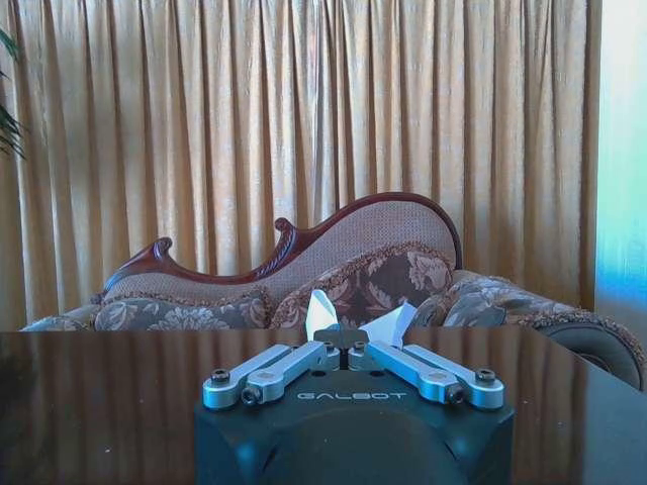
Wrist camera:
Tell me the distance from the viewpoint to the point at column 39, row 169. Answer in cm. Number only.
235.0

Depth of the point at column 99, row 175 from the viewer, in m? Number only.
2.352

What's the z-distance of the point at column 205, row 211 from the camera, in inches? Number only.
92.4

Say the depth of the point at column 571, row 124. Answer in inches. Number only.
90.2

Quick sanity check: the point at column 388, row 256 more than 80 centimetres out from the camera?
Yes.

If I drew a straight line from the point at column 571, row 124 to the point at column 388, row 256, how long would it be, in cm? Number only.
159.8

